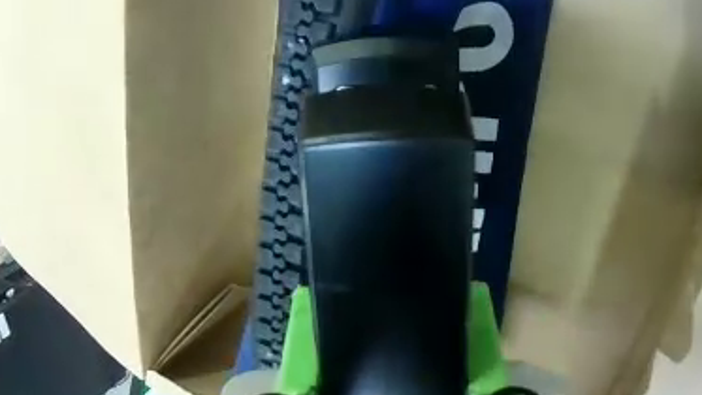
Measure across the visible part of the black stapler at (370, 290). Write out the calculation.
Actual size ~ 2.6 cm
Edge pixels: (311, 290), (469, 290)
Apparent size = 469 - 311 = 158 px
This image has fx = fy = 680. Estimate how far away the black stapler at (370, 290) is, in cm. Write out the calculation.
Depth = focal length * actual size / apparent size = 680 * 2.6 / 158 = 11.2 cm
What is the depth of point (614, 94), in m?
0.22
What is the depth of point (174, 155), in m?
0.25
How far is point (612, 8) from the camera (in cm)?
21.2
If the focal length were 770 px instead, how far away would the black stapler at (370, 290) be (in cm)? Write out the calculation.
Depth = focal length * actual size / apparent size = 770 * 2.6 / 158 = 12.7 cm
